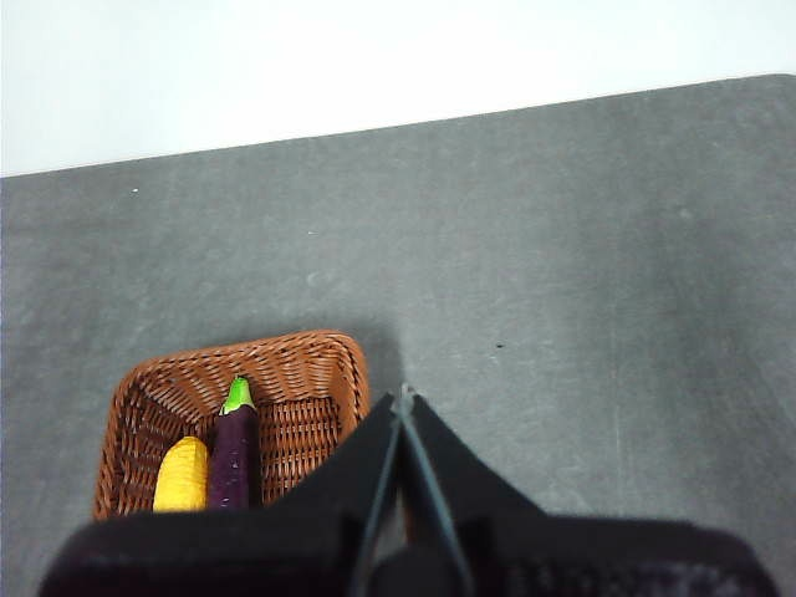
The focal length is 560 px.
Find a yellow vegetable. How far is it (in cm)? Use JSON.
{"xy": [182, 473], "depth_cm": 40.3}
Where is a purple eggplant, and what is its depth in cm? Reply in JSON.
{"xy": [234, 452], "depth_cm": 40.8}
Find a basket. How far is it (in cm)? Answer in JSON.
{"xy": [305, 374], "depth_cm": 44.9}
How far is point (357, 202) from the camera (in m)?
0.578
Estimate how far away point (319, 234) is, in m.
0.563
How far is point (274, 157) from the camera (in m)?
0.626
